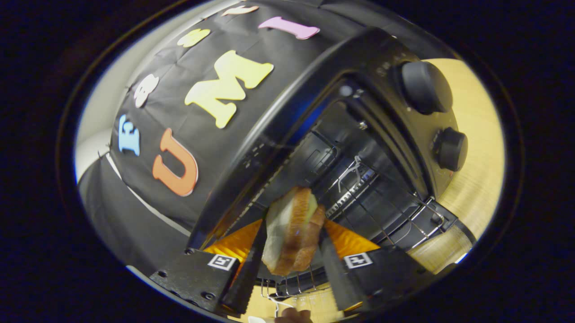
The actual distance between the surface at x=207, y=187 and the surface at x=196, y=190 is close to 69mm.
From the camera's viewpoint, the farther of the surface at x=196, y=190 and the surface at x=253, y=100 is the surface at x=196, y=190.
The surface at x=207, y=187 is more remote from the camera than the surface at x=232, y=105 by 75mm.
